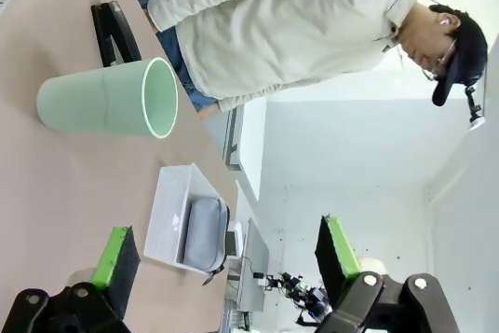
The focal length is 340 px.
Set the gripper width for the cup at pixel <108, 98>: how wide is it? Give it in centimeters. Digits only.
7.3

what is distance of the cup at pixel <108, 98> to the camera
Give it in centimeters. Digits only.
33.3

